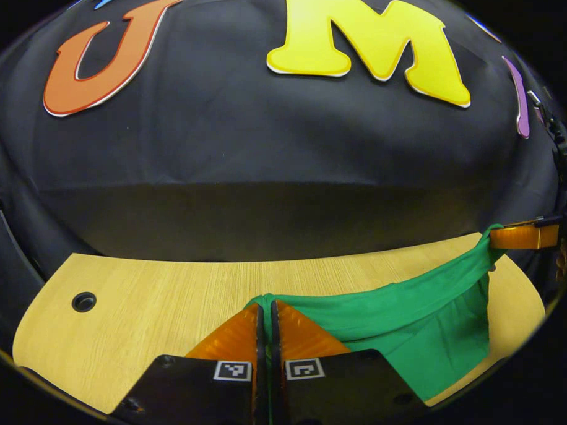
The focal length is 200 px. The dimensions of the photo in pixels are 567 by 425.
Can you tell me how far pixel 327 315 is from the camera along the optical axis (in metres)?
0.189

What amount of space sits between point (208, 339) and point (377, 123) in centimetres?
31.9

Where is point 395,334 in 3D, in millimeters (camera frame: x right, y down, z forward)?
(137, 165, 166)

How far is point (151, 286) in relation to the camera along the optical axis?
0.267 m

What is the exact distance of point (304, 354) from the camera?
66 mm

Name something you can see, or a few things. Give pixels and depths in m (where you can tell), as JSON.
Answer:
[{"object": "pale wooden table", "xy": [138, 301]}, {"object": "soft green knit shirt", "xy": [405, 313], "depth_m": 0.181}]

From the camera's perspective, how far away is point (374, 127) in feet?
0.772

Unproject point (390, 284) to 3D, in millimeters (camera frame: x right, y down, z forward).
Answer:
(154, 115, 235)

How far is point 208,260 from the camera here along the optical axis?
1.066ft

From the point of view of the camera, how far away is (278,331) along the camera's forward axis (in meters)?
0.088

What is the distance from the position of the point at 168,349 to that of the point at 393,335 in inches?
11.44

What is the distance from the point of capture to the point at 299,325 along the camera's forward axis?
9.5 centimetres

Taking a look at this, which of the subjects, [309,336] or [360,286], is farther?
[360,286]

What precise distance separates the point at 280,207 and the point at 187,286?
0.702 feet

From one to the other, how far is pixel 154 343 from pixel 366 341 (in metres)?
0.275

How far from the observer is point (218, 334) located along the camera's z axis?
0.082m

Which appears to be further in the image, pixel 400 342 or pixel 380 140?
pixel 380 140
